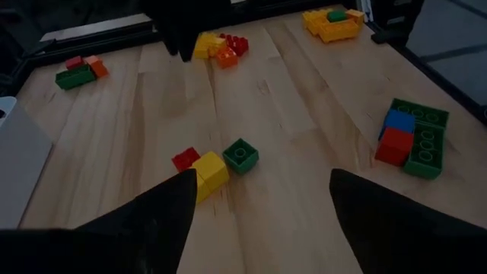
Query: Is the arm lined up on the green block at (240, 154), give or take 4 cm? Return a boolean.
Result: False
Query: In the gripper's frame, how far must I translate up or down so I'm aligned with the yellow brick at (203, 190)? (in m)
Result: It's 0.096 m down.
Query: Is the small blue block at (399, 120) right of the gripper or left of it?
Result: Right, as far as I can tell.
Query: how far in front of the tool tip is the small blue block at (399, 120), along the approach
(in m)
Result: Around 0.190 m forward.
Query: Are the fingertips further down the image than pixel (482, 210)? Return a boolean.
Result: False.
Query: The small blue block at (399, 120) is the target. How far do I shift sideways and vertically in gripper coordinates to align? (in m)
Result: Move 0.176 m right and 0.024 m down.
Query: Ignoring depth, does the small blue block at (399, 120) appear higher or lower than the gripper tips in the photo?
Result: The small blue block at (399, 120) is higher in the photo.
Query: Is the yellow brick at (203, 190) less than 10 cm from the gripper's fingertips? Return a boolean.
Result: False
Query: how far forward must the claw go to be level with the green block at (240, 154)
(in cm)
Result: Roughly 18.6 cm ahead of the tips.
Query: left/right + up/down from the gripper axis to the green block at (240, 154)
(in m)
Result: You'd move 0.016 m left and 0.068 m down.
